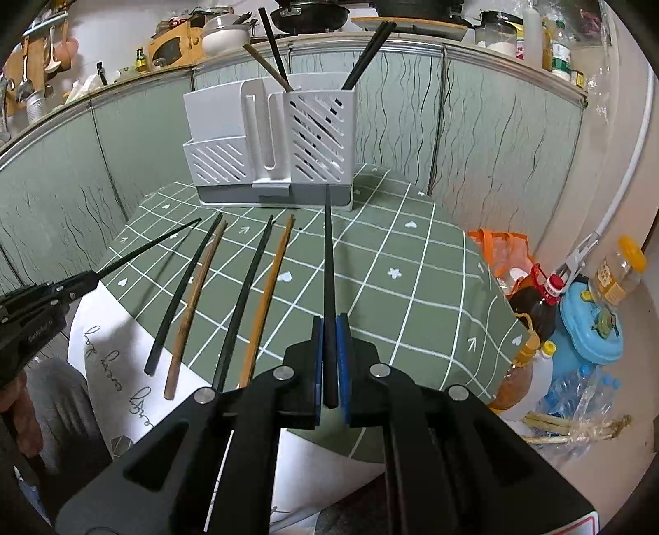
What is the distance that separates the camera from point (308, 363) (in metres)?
0.088

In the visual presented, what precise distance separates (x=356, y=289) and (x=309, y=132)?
7.40 inches

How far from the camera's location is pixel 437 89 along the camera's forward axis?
50.1 cm

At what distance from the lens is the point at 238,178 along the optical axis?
1.066 ft

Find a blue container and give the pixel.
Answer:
(589, 329)

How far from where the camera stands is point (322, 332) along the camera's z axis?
110 mm

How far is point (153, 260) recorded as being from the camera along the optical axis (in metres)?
0.275

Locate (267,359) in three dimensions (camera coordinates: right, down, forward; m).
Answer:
(-0.047, 0.076, 0.187)

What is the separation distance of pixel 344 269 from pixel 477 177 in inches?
23.55

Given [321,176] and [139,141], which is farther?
[139,141]

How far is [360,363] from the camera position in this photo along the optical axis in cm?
8.8

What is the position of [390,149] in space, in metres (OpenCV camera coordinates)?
(0.189, -0.337, 0.678)

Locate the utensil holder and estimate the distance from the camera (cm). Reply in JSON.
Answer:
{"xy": [272, 148], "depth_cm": 29.1}

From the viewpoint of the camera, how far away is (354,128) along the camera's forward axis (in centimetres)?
26.2

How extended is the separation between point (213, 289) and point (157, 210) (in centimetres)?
25.4

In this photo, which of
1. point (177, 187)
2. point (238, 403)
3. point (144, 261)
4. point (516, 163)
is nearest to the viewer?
point (238, 403)

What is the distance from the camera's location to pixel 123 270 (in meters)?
0.262

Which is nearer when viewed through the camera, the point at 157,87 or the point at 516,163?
the point at 516,163

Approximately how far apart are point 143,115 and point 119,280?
730mm
